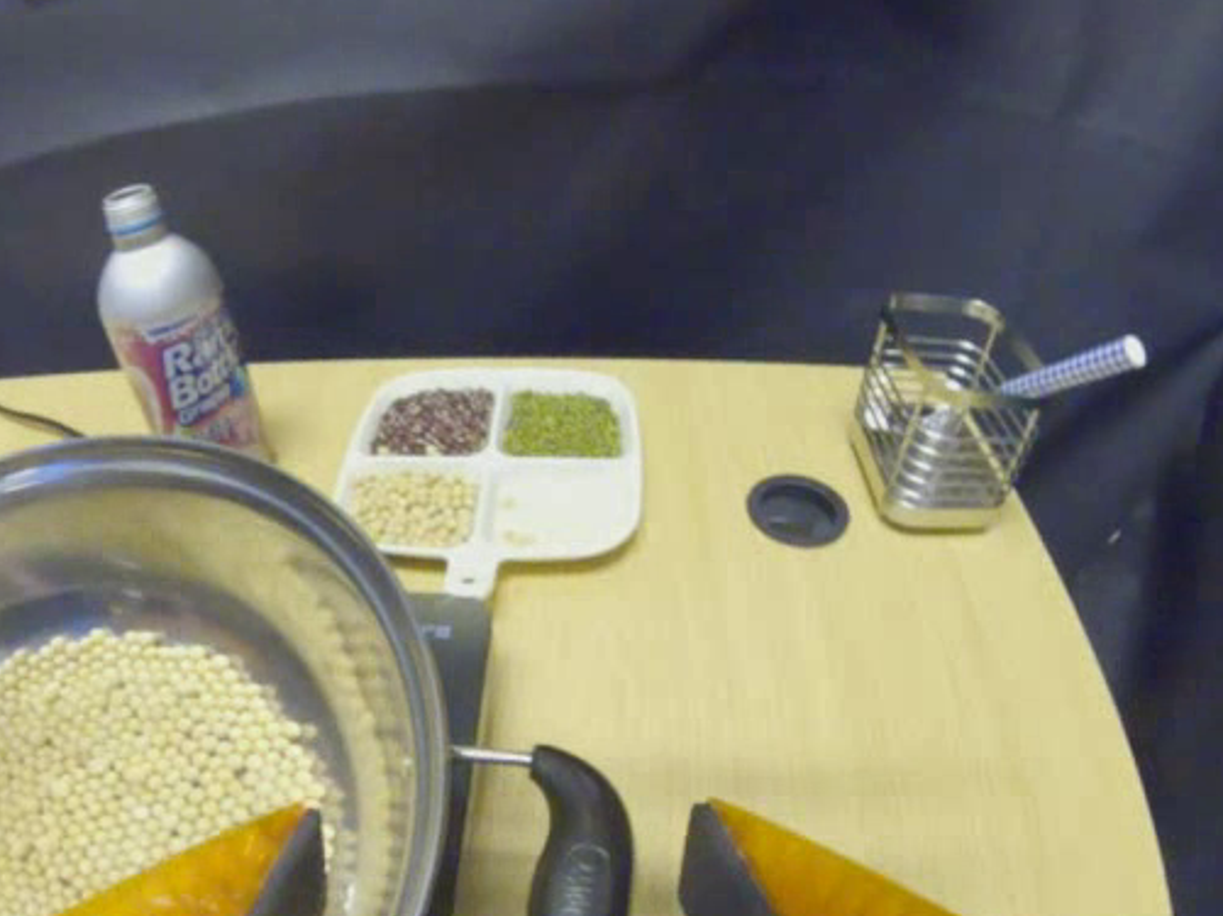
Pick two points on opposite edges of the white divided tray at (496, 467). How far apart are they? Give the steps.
Real span ≈ 15.9 cm
Opposite edges: (338, 482), (643, 482)
Apparent span = 643 - 338 = 305 px
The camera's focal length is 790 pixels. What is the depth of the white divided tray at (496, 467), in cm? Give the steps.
Distance = focal length · real span / apparent span = 790 · 15.9 / 305 = 41.2 cm
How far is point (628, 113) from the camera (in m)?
0.456
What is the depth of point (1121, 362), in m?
0.234
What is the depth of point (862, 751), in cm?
26.6
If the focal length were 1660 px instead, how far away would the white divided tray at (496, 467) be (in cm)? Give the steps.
Distance = focal length · real span / apparent span = 1660 · 15.9 / 305 = 86.5 cm
